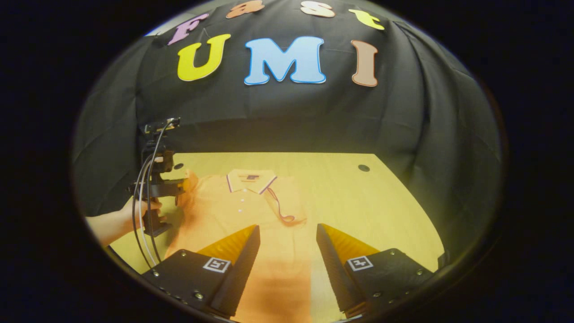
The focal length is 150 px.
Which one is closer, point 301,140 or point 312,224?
point 312,224

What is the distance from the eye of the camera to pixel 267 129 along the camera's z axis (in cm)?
60.9

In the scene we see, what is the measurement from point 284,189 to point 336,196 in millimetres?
158

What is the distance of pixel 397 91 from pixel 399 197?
0.567 m

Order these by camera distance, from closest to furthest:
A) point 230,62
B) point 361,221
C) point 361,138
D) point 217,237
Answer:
point 217,237
point 361,221
point 230,62
point 361,138

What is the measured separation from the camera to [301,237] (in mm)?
290

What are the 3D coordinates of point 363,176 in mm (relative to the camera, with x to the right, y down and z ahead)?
(289, 49, 491)

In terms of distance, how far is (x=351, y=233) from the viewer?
29.1 centimetres

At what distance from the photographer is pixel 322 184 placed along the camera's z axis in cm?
46.1

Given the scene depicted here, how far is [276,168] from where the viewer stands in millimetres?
540

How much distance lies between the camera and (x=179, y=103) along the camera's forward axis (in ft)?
1.677

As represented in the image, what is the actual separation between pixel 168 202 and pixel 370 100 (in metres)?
0.933

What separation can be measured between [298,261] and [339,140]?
58.3 cm

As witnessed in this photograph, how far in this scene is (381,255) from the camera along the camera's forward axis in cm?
6.2

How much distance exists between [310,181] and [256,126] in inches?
13.98

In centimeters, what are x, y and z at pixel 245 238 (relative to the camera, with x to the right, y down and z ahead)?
(-4.0, 7.8, 11.4)

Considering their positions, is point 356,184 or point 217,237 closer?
point 217,237

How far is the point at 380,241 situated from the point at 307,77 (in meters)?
0.682

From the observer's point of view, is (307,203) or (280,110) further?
(280,110)

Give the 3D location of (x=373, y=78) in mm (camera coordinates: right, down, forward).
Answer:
(395, -452, 448)

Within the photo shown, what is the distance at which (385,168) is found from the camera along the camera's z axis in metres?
0.533

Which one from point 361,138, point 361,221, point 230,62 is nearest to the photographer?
point 361,221

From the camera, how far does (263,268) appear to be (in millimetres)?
217
